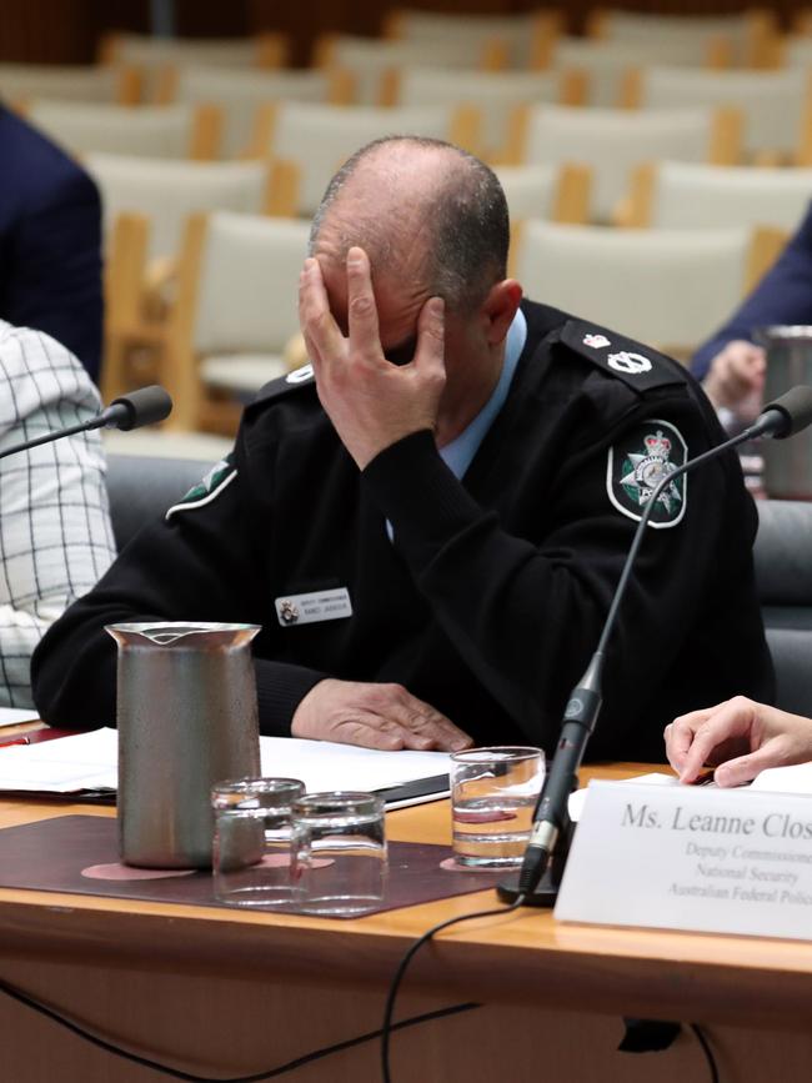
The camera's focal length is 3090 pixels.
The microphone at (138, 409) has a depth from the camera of 269.5 cm.
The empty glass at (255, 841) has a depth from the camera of 225.2 cm.
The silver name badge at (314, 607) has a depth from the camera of 302.6 cm.
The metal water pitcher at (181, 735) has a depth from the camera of 231.9 cm.
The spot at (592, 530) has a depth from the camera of 285.0 cm.
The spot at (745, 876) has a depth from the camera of 211.0 cm.
